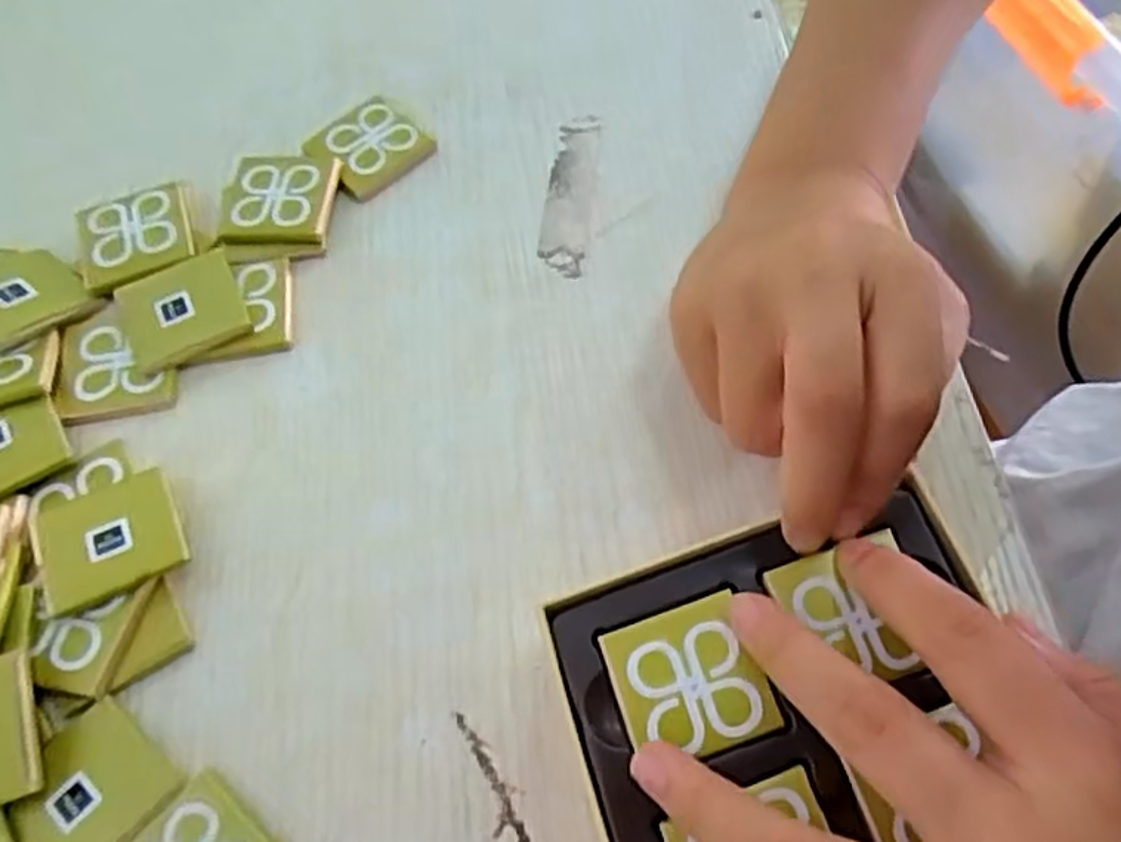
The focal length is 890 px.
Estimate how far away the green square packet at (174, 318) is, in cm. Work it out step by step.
Edges: (126, 336), (240, 289)
Physical size ~ 4.1 cm
Apparent size = sqrt((240 - 126)**2 + (336 - 289)**2) = 123 px
Depth = focal length * physical size / apparent size = 890 * 4.1 / 123 = 29.7 cm
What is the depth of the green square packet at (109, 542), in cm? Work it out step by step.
Edges: (36, 569), (181, 517)
Physical size ~ 4.4 cm
Apparent size = sqrt((181 - 36)**2 + (569 - 517)**2) = 154 px
Depth = focal length * physical size / apparent size = 890 * 4.4 / 154 = 25.4 cm
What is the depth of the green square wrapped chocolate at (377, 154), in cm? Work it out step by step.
Edges: (339, 187), (420, 124)
Physical size ~ 3.8 cm
Apparent size = sqrt((420 - 339)**2 + (187 - 124)**2) = 103 px
Depth = focal length * physical size / apparent size = 890 * 3.8 / 103 = 32.8 cm
